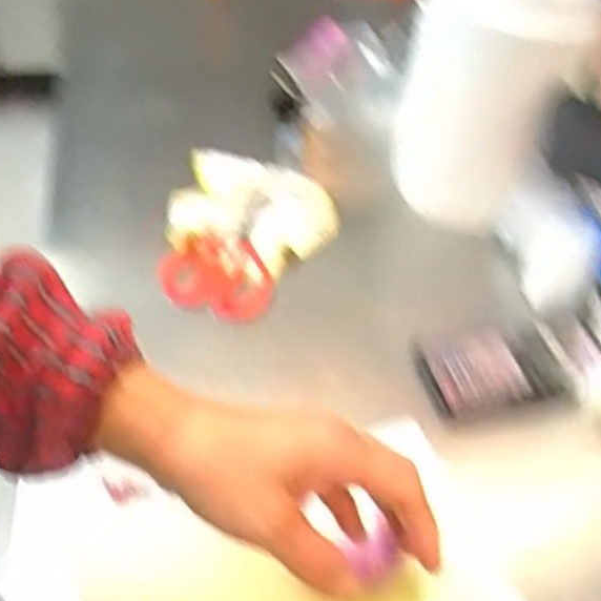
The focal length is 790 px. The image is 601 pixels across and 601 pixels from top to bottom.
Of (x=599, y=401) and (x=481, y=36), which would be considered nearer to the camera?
(x=599, y=401)

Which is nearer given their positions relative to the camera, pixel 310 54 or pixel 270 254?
pixel 270 254

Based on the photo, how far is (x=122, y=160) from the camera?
123.6cm

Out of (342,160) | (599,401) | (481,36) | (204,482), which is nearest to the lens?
(204,482)

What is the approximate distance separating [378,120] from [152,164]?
0.430 metres

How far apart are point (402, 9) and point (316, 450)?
3.159 feet

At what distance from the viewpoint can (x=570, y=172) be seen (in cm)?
75.4

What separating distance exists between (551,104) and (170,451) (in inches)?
20.49

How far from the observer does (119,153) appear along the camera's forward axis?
1.249 metres

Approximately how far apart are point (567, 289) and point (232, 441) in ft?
1.635

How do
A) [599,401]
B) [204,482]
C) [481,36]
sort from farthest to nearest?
[481,36]
[599,401]
[204,482]

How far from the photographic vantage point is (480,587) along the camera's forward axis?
52.6 cm

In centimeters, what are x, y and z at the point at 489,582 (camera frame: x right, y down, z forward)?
(12.6, 18.7, 53.0)

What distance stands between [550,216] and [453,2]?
237 millimetres

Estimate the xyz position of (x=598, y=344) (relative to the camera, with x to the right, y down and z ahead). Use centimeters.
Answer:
(26.6, 3.9, 69.1)

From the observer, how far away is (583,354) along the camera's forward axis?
26.85 inches

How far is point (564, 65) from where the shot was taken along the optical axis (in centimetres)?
68.1

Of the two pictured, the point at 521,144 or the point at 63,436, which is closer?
the point at 63,436

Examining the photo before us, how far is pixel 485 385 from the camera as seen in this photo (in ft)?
2.174

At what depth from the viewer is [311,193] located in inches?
32.30

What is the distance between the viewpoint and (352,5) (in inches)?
53.47

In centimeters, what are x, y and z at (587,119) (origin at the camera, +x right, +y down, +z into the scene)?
(27.1, -17.1, 71.8)
